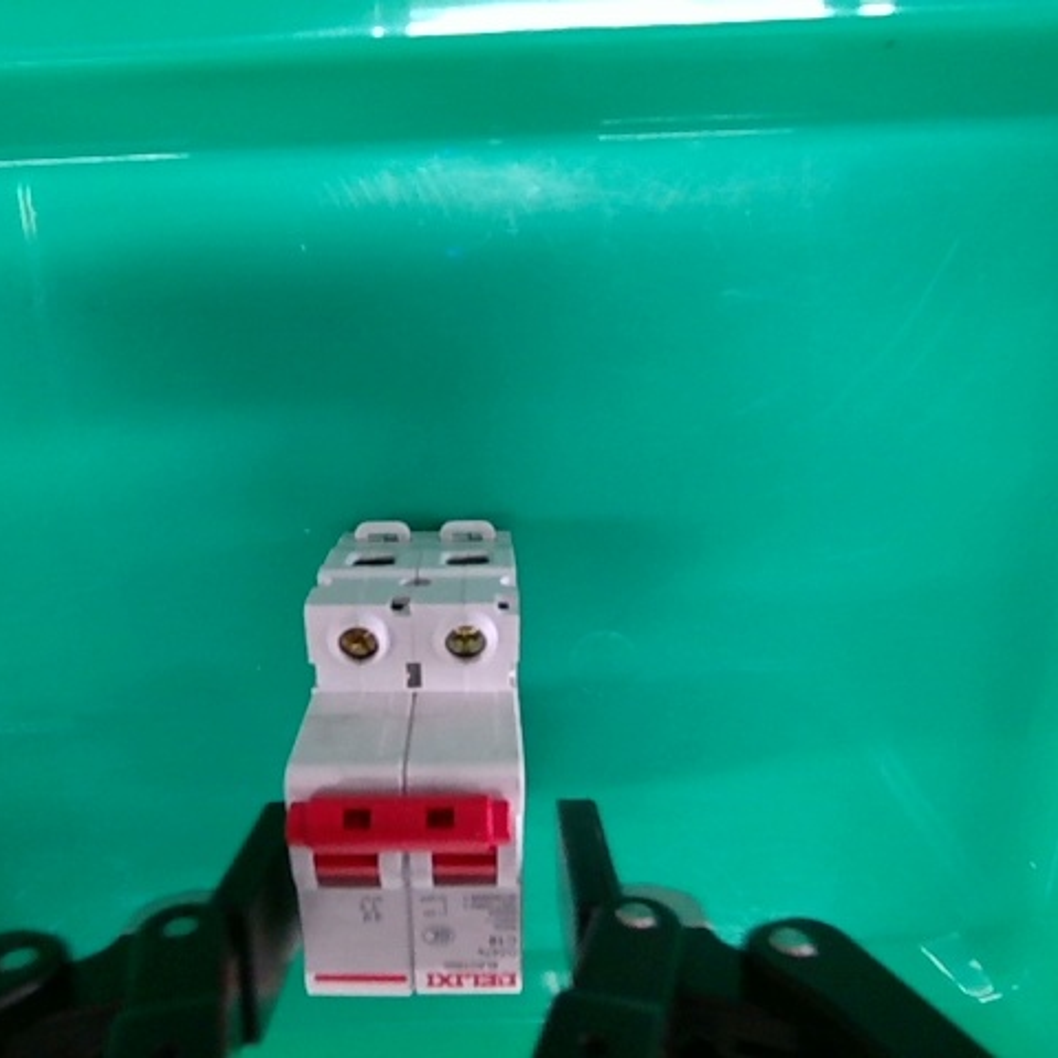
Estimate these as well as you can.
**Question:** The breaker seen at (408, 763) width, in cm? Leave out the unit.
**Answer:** 3.6

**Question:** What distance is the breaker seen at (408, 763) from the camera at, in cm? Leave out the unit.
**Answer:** 13.1

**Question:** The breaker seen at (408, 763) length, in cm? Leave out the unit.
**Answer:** 8.7

